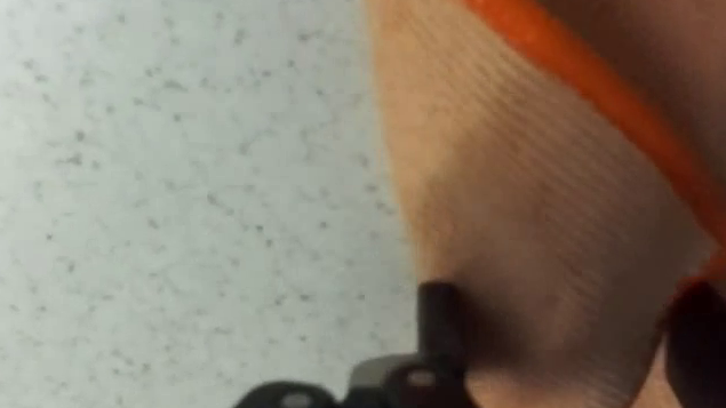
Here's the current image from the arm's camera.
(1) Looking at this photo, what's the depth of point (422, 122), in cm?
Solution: 14.1 centimetres.
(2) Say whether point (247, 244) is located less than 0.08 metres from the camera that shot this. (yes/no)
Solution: No.
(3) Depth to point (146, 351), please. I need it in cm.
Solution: 18.7 centimetres.
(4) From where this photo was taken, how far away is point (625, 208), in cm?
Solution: 13.7 centimetres.
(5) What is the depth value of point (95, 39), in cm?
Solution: 14.9 centimetres.
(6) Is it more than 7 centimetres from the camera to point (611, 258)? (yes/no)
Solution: Yes.
